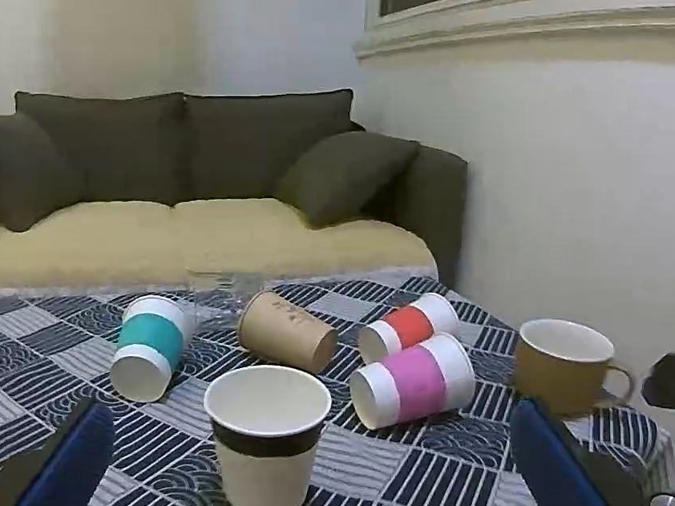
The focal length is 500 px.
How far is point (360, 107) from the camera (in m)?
1.667
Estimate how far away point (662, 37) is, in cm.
59.2
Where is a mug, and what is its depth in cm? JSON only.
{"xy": [563, 359], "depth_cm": 39.6}
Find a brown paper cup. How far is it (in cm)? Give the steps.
Pixel: (278, 330)
Endpoints: (244, 311), (329, 360)
Size in the image = √((329 - 244)² + (360 - 311)²) = 98 px
Physical size ≈ 9.9 cm
Distance from the camera = focal length · physical size / size in the image = 500 · 9.9 / 98 = 50.5 cm
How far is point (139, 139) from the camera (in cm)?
134.4
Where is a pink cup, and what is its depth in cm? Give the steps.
Pixel: (430, 378)
Endpoints: (357, 411), (469, 362)
Size in the image = √((469 - 357)² + (411 - 362)²) = 122 px
Physical size ≈ 10.5 cm
Distance from the camera = focal length · physical size / size in the image = 500 · 10.5 / 122 = 43.0 cm
